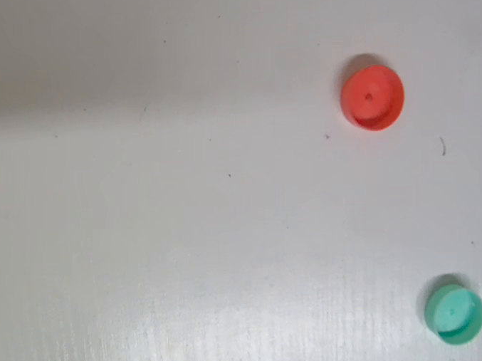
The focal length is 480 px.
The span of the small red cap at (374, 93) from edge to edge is 2.7 centimeters.
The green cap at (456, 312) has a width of 3.0 centimeters.
